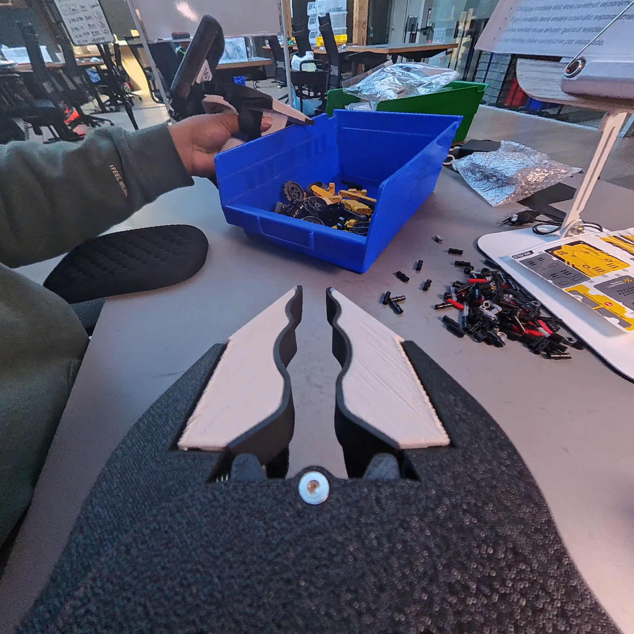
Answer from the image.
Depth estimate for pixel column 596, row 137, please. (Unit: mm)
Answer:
2717 mm.
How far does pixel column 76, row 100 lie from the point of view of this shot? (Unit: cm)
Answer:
Depth: 394.3 cm.
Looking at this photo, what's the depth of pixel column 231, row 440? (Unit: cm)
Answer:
I'd estimate 6.4 cm.
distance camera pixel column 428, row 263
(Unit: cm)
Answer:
Roughly 31.5 cm from the viewpoint.
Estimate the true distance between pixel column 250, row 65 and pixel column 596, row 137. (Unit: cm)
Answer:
roughly 346.7 cm
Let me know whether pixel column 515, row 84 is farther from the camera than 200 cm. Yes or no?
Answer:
yes
